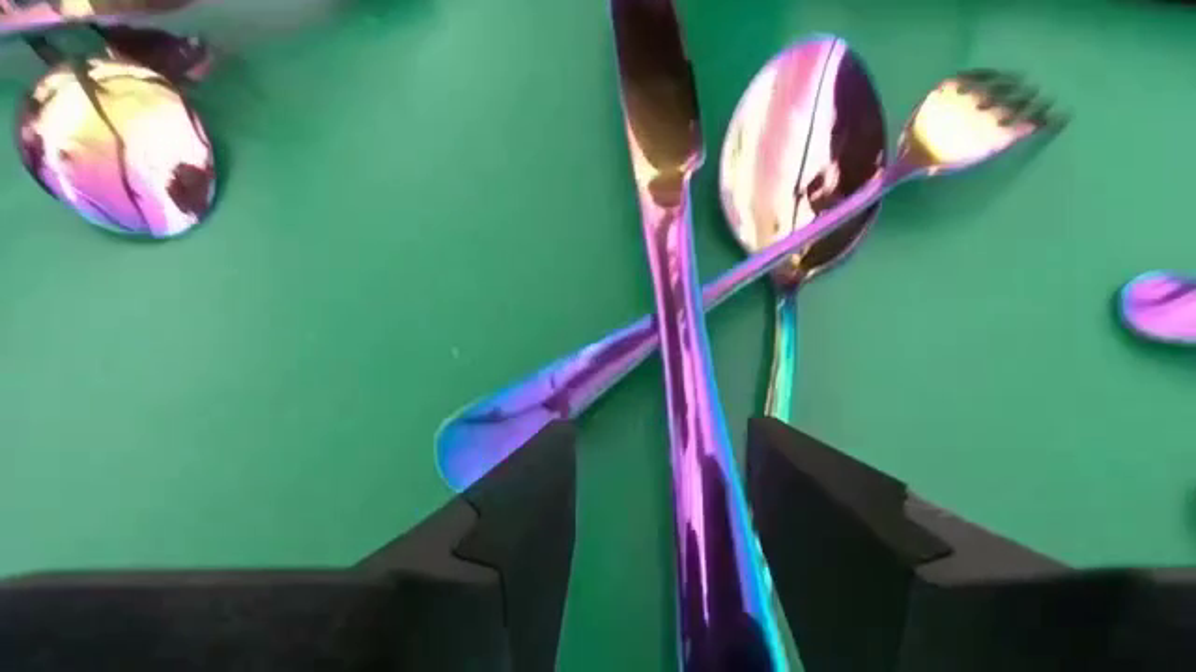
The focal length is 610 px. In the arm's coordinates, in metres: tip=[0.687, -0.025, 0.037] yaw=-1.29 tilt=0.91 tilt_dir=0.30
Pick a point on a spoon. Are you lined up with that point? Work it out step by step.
Spoon: pixel (804, 146)
Going straight down, the gripper lands at: (651, 476)
Error right in the picture ≈ 0.040 m
Error up in the picture ≈ 0.077 m
Picture right, in the arm's axes = (cos(yaw), sin(yaw)) = (cos(-1.29), sin(-1.29)) = (0.277, -0.961)
Picture up, in the arm's axes = (-sin(yaw), cos(yaw)) = (0.961, 0.277)
Move = error right × picture right + error up × picture up = 0.040 × (0.277, -0.961) + 0.077 × (0.961, 0.277) = (0.085, -0.017) m
New position = tip + move = (0.687, -0.025) + (0.085, -0.017) = (0.772, -0.042) m
Distance to move = √(0.085² + (-0.017)²) = 0.087 m
Lined up (within 0.02 m)? 0.087 ≥ 0.02, so no
